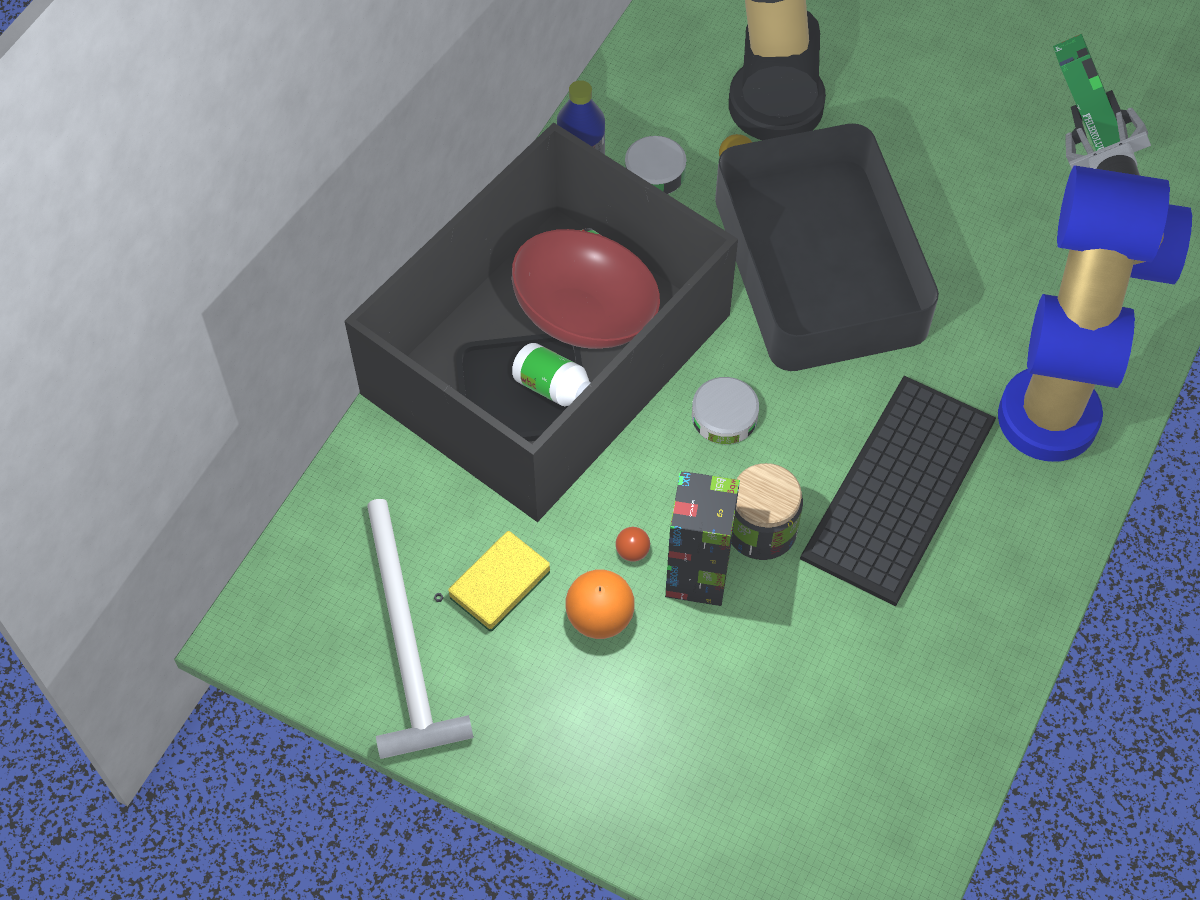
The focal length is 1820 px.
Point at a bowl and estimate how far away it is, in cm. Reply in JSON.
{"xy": [584, 288], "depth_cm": 234.1}
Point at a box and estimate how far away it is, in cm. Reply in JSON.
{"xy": [701, 537], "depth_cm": 206.2}
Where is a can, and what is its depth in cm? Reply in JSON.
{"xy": [725, 410], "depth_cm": 230.7}
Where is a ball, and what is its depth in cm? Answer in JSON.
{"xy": [632, 544], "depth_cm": 220.5}
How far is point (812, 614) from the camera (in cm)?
220.3
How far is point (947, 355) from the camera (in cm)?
239.0
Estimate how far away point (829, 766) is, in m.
2.106
